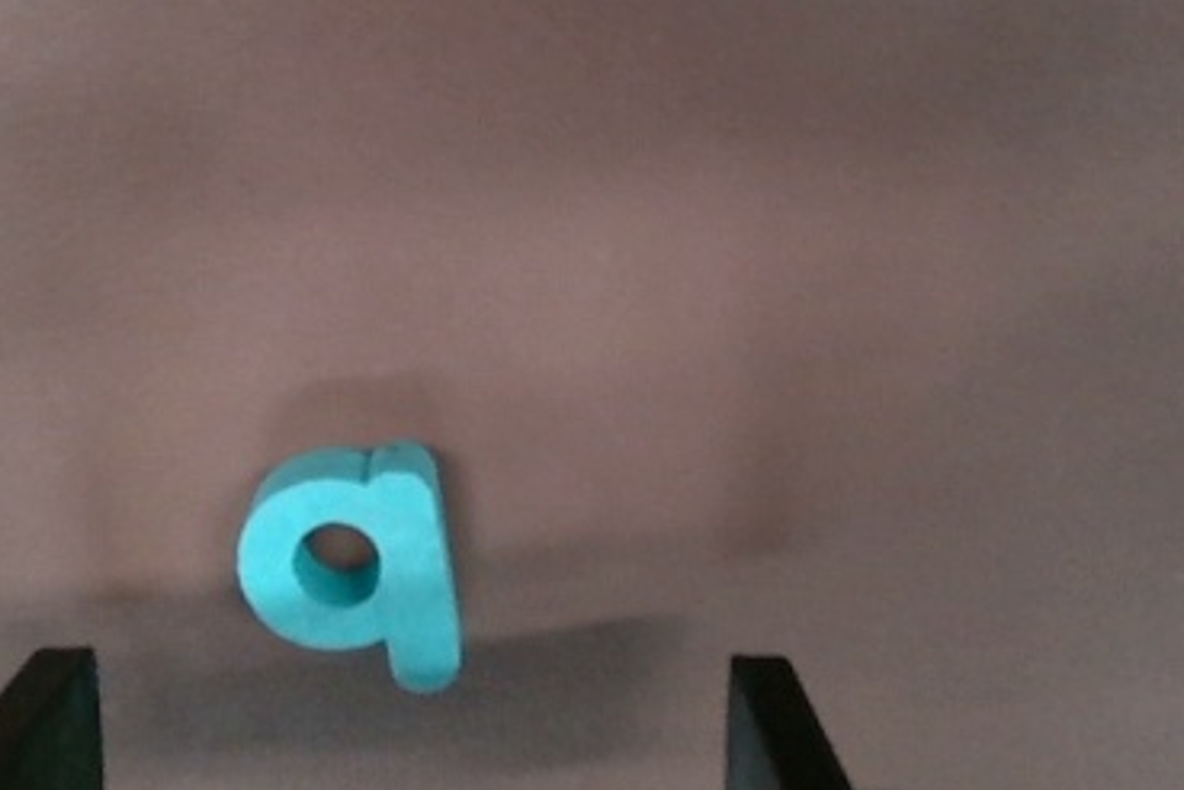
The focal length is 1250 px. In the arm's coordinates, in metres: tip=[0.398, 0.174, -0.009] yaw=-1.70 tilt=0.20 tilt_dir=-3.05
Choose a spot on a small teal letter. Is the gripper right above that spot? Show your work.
Small teal letter: pixel (393, 602)
Going straight down, the gripper lands at: (423, 698)
Gap right in the picture ~ -0.003 m
Gap up in the picture ~ 0.021 m
Picture right, in the arm's axes = (cos(yaw), sin(yaw)) = (cos(-1.70), sin(-1.70)) = (-0.129, -0.992)
Picture up, in the arm's axes = (-sin(yaw), cos(yaw)) = (0.992, -0.129)
Move = gap right * picture right + gap up * picture up = -0.003 * (-0.129, -0.992) + 0.021 * (0.992, -0.129) = (0.021, 0.000) m
Goal = tip + move = (0.398, 0.174) + (0.021, 0.000) = (0.419, 0.174) m
Distance to move = sqrt(0.021**2 + 0.000**2) = 0.021 m
Lined up (within 0.02 m)? 0.021 >= 0.02, so no
